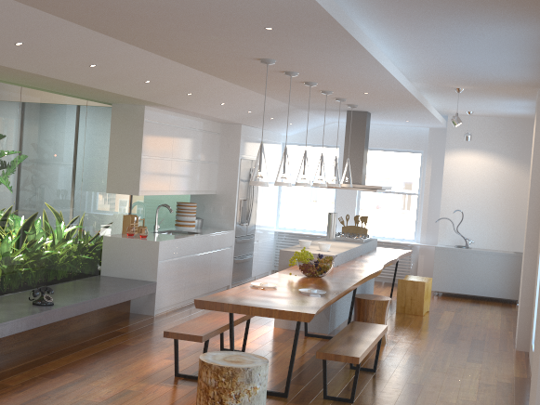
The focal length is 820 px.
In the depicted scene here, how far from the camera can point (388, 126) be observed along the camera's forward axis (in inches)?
523

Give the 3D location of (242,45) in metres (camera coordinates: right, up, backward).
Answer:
(-0.20, 1.10, -5.81)

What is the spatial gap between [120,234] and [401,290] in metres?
3.54

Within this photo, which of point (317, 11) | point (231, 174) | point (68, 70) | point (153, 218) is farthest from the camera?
point (231, 174)

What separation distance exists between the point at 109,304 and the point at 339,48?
3636 millimetres

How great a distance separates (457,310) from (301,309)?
5.62m

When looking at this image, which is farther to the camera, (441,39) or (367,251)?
(367,251)

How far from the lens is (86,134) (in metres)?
8.57

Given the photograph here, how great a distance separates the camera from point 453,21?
5.31m

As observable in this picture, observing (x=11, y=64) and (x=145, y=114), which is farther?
(x=145, y=114)

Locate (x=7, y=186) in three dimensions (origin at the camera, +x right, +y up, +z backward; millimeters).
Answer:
(-2320, 144, -7303)

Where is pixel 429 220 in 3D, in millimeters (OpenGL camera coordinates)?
(2530, -287, -13035)

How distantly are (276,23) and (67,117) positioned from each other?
12.9ft

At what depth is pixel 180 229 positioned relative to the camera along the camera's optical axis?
10.7 m

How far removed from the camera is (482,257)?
39.3 ft

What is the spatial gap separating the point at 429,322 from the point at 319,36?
5471 mm

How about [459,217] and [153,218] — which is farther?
[459,217]

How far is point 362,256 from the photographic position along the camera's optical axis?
9.99m

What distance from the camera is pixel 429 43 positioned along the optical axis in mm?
6186

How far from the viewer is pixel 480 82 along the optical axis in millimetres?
8275

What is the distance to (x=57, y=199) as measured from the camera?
8117 millimetres

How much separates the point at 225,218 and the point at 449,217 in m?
3.53

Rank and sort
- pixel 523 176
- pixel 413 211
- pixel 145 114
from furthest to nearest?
1. pixel 413 211
2. pixel 523 176
3. pixel 145 114
